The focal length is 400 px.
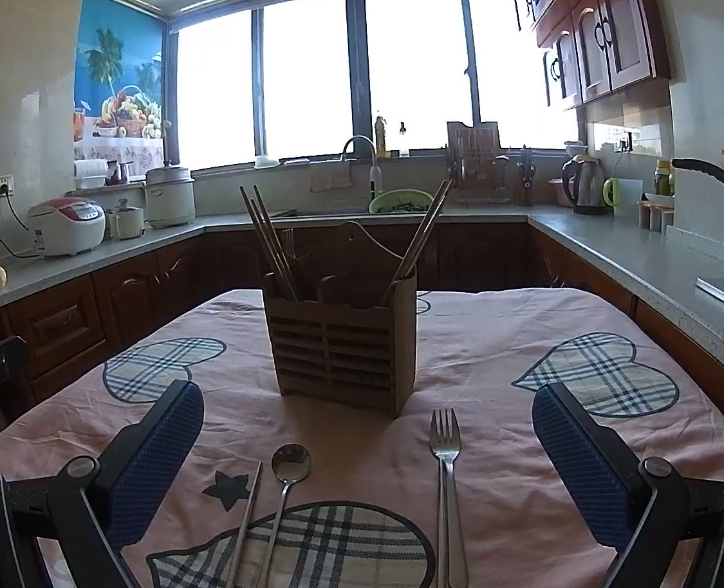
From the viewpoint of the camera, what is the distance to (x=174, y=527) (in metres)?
0.244

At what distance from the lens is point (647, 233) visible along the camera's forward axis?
98.1cm

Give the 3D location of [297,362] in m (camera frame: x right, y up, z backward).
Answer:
(-0.070, -0.075, -0.423)

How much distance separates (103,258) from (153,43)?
1.851 meters

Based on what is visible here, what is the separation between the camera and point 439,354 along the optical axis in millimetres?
510

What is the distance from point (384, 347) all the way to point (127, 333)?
1.257 meters

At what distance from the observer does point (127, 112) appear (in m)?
1.915

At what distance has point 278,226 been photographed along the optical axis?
162.3cm

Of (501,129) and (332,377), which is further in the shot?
(501,129)

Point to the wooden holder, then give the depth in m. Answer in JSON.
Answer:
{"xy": [342, 348], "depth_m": 0.392}

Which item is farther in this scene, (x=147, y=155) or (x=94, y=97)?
(x=147, y=155)

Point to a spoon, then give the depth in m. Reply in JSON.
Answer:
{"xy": [277, 528], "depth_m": 0.251}

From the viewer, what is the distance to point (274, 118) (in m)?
2.278

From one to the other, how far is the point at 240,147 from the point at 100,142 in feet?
3.045

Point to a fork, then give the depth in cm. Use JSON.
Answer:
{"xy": [449, 496], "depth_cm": 27.2}

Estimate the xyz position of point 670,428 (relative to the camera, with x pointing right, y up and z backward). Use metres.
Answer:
(0.297, -0.136, -0.280)

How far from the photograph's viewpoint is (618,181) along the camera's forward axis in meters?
1.213

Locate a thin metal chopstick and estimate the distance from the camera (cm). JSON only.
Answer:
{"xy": [237, 554], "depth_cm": 22.2}

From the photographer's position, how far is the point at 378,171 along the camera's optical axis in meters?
1.961

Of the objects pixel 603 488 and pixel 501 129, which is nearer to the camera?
pixel 603 488

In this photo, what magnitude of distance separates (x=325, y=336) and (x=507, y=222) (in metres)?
1.314
